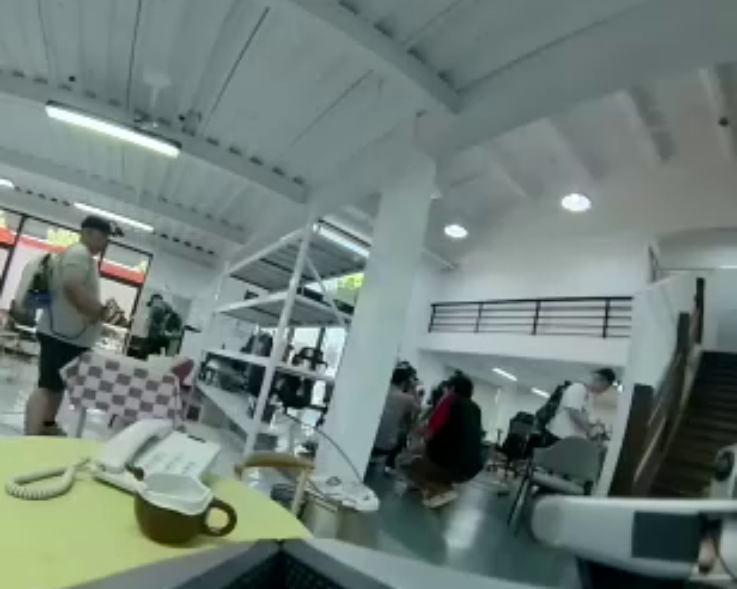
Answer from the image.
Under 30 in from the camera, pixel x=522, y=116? no
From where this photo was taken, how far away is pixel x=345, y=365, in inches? 83 in
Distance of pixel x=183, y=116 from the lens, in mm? 2653 mm
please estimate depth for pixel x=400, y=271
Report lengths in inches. 88 in
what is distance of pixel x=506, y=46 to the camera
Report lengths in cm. 177 cm
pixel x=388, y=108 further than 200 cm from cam yes
